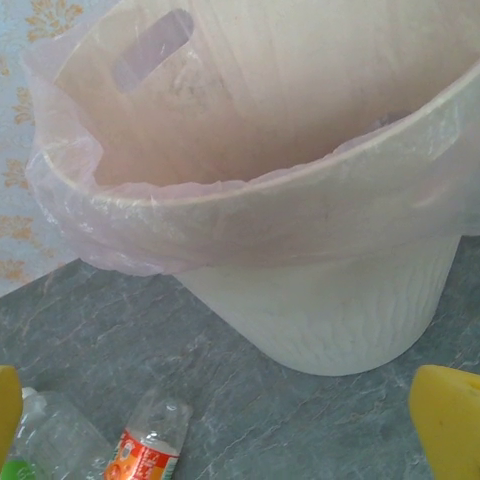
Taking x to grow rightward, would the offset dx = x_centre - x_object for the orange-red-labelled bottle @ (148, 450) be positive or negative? positive
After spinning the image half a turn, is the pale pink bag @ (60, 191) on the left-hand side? no
